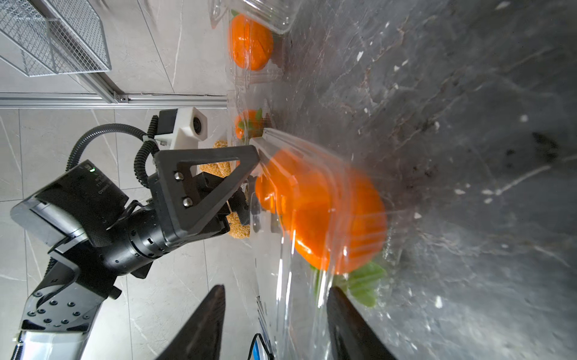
The along-axis distance from the fingertips to the orange seen at (251, 46) works out to 23.5 cm.
Lining my fingers up with the orange seen at (251, 46) takes a sideways move of 3.6 cm to the left.
